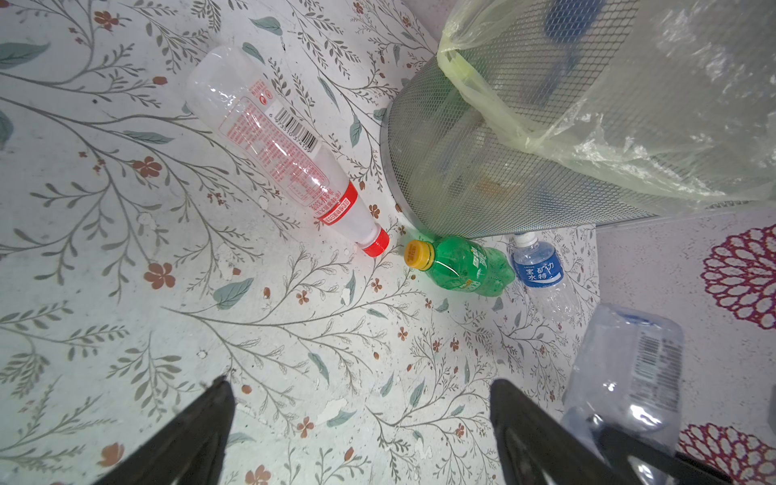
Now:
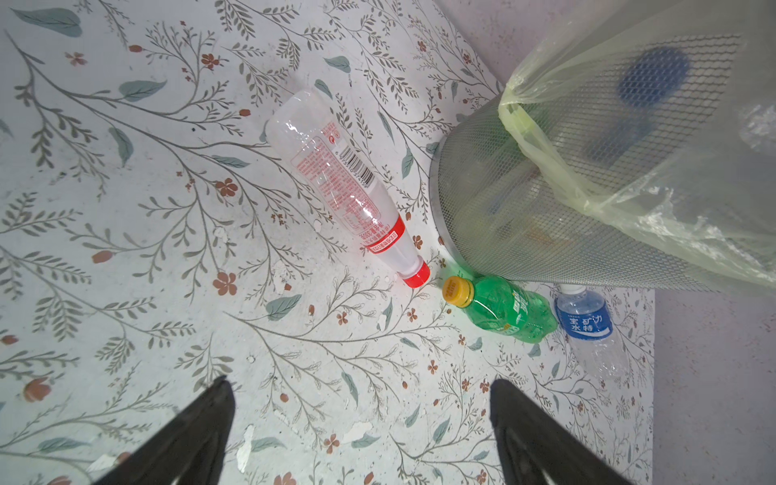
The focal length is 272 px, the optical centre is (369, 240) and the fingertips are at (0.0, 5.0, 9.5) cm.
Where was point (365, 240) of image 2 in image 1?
[316, 211]
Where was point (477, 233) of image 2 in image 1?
[431, 194]
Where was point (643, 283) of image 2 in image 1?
[585, 218]
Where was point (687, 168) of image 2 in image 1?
[613, 89]
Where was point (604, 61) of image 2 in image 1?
out of view
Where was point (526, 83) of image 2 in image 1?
[461, 29]
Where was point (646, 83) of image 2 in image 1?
[569, 13]
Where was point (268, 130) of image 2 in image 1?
[187, 95]
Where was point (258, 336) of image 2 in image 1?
[207, 329]
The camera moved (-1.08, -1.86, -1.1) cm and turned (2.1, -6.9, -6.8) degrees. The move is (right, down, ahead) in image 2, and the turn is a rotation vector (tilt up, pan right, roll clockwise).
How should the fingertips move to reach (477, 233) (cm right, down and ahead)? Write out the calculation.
Match in image 1: (431, 194)
Lens distortion: small, but non-square pixels can throw off triangulation
Depth ≈ 29.4 cm
Right of the camera = (x − centre x) × depth / focal length = (477 − 369) × 29.4 / 272 = 11.7 cm
Down from the camera = (y − centre y) × depth / focal length = (233 − 240) × 29.4 / 272 = -0.8 cm
From the fingertips = (right, down, depth) − fingertips = (11.7, -0.8, 29.4) − (0.0, 5.0, 9.5) = (11.7, -5.8, 19.9) cm
Between the fingers? no
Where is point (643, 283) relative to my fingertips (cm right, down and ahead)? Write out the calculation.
Match in image 1: (585, 218)
Lens distortion: small, but non-square pixels can throw off triangulation
Depth ≈ 21.0 cm
Right of the camera ≈ 21.3 cm
Down from the camera ≈ 3.2 cm
From the fingertips = (right, down, depth) − fingertips = (21.3, 3.2, 21.0) − (0.0, 5.0, 9.5) = (21.3, -1.8, 11.5) cm
Between the fingers? no
